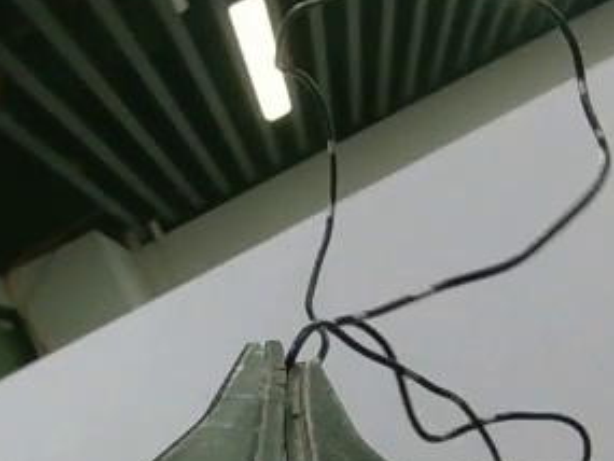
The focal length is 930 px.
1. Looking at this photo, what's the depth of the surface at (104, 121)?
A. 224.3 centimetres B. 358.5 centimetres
B.
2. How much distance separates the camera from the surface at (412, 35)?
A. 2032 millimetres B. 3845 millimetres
B.
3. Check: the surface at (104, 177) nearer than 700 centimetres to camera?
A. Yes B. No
A.
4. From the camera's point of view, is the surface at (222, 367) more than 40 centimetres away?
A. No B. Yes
B.
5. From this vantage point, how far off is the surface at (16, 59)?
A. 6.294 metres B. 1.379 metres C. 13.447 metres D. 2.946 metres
D.
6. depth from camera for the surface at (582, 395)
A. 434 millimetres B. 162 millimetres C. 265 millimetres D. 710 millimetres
D.
